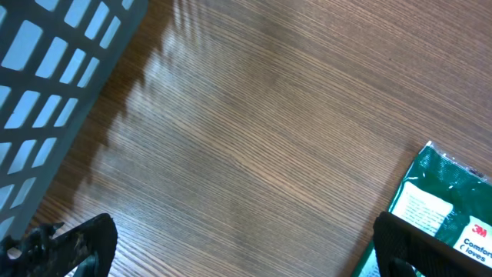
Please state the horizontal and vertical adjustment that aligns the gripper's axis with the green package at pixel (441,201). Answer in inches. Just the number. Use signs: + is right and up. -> 7.8, -3.7
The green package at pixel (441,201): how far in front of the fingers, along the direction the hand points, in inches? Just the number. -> 5.0
